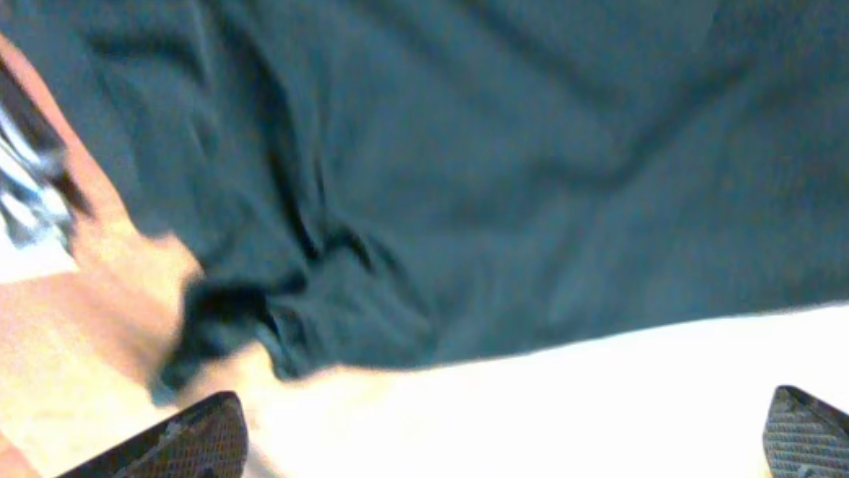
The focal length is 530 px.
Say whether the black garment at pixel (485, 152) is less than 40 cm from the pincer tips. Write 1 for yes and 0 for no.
1

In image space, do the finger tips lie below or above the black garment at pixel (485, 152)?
below

